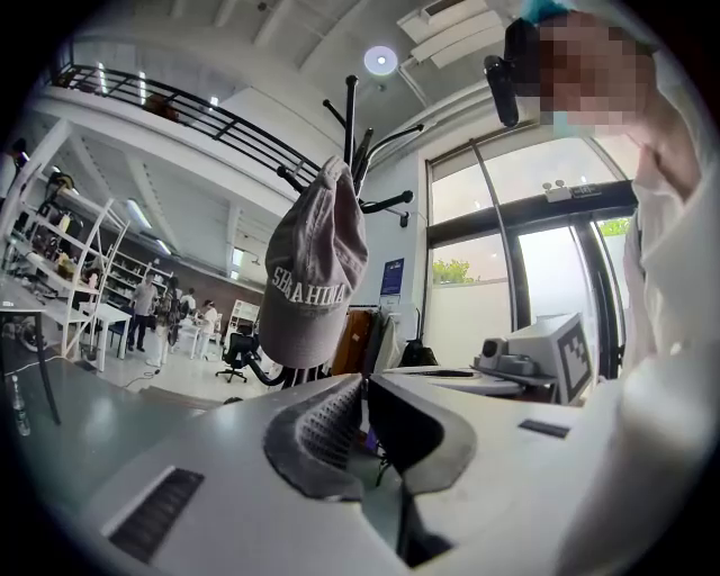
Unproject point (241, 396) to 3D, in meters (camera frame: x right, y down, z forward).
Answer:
(-1.916, 1.707, 2.112)

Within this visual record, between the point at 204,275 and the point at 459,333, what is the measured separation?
6.92 metres

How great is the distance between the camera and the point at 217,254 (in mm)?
3752

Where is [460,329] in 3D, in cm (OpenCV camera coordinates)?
(100.3, 39.2, 153.9)

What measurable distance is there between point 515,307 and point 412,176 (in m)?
2.33

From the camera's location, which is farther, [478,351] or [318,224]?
[478,351]

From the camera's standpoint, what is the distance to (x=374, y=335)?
1434 millimetres

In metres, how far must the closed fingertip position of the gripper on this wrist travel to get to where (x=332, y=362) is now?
1.46

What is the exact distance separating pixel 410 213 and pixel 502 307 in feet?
5.15

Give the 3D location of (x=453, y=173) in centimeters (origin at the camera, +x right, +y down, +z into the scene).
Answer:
(151.2, -190.0, 223.2)

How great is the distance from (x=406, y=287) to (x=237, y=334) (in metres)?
3.16

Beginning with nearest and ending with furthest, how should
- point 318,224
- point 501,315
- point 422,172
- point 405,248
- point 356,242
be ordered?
1. point 318,224
2. point 356,242
3. point 501,315
4. point 405,248
5. point 422,172

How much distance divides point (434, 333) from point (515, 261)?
1087 mm

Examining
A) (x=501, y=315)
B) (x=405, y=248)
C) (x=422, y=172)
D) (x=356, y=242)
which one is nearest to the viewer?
(x=356, y=242)

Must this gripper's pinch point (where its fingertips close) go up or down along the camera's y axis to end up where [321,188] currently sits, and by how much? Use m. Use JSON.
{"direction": "up", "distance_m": 0.156}

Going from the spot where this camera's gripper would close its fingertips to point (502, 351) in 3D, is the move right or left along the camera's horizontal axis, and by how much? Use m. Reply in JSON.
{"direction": "right", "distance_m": 0.137}

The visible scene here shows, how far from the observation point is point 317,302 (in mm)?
168

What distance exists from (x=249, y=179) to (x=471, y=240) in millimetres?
2676

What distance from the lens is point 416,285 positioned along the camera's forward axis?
177.9 cm

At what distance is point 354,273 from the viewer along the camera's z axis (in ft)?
0.67

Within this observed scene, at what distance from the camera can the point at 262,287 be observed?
5.87 metres

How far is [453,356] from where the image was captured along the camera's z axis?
1.50m

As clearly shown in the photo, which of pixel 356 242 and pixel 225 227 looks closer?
pixel 356 242

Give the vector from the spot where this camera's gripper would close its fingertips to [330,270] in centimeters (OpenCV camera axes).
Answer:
(-3.7, -7.2, 4.9)

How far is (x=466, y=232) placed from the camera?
5.714 feet

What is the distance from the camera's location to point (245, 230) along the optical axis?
8.498 ft

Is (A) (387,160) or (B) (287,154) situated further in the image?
(A) (387,160)
